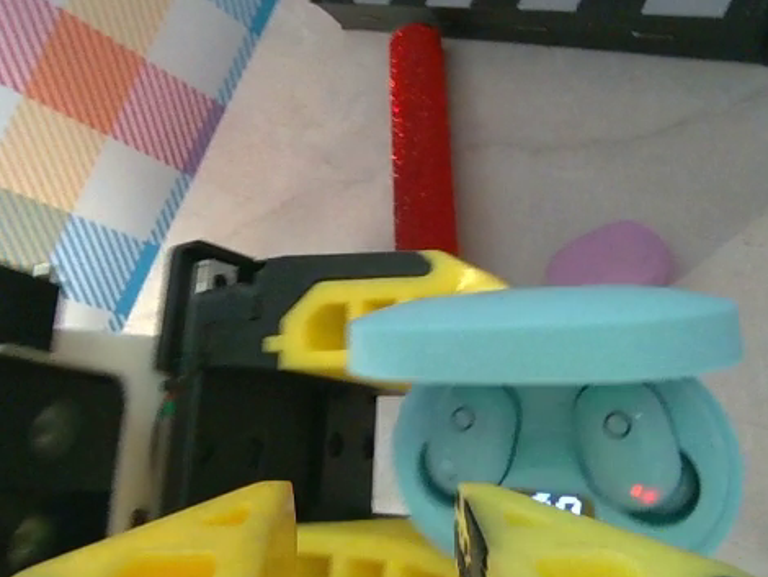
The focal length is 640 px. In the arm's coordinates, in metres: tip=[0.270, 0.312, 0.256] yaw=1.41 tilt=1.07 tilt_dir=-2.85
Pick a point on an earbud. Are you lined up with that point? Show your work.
Earbud: at (631, 460)
Going straight down, the gripper lands at: (743, 553)
Offset right in the image ≈ 0.028 m, ignoring height (the point only appears left of the landing spot because of the viewpoint)
Offset up in the image ≈ 0.009 m
Image right, in the arm's axes = (cos(yaw), sin(yaw)) = (cos(1.41), sin(1.41)) = (0.160, 0.987)
Image up, in the arm's axes = (-sin(yaw), cos(yaw)) = (-0.987, 0.160)
Move = offset right × image right + offset up × image up = 0.028 × (0.160, 0.987) + 0.009 × (-0.987, 0.160) = (-0.004, 0.029) m
Goal = tip + move = (0.270, 0.312) + (-0.004, 0.029) = (0.266, 0.341) m
Length of the move = √((-0.004)² + 0.029²) = 0.029 m
Lined up (within 0.02 m)? 0.029 ≥ 0.02, so no
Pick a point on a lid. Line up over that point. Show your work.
Lid: at (592, 332)
Going straight down, the gripper lands at: (743, 553)
Offset right in the image ≈ 0.035 m, ignoring height (the point only appears left of the landing spot because of the viewpoint)
Offset up in the image ≈ 0.020 m
Image right, in the arm's axes = (cos(yaw), sin(yaw)) = (cos(1.41), sin(1.41)) = (0.160, 0.987)
Image up, in the arm's axes = (-sin(yaw), cos(yaw)) = (-0.987, 0.160)
Move = offset right × image right + offset up × image up = 0.035 × (0.160, 0.987) + 0.020 × (-0.987, 0.160) = (-0.014, 0.038) m
Goal = tip + move = (0.270, 0.312) + (-0.014, 0.038) = (0.256, 0.350) m
Length of the move = √((-0.014)² + 0.038²) = 0.040 m
Already lined up (within 0.02 m)? 0.040 ≥ 0.02, so no
